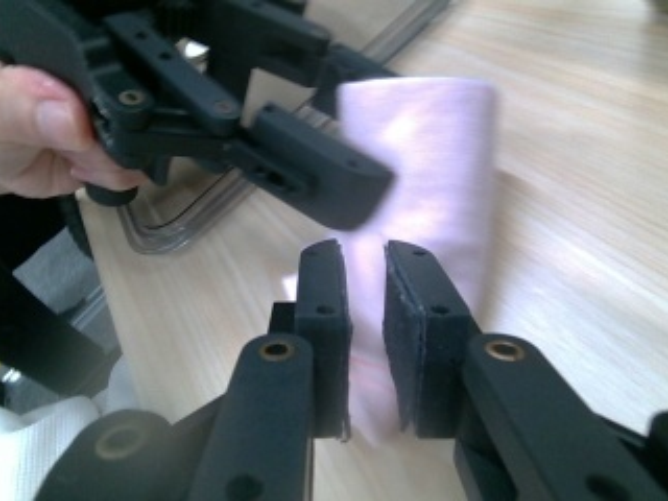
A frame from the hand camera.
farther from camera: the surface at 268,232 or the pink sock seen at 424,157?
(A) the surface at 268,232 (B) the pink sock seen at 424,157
(A) the surface at 268,232
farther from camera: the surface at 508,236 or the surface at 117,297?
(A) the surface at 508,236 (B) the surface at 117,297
(B) the surface at 117,297
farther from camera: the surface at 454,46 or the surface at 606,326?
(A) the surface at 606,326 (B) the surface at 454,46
(B) the surface at 454,46
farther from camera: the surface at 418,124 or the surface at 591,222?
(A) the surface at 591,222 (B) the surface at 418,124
(A) the surface at 591,222
